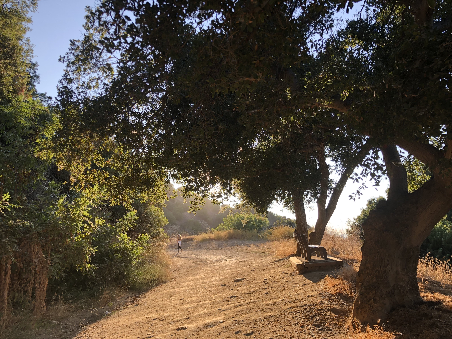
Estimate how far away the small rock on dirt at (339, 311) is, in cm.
487.1
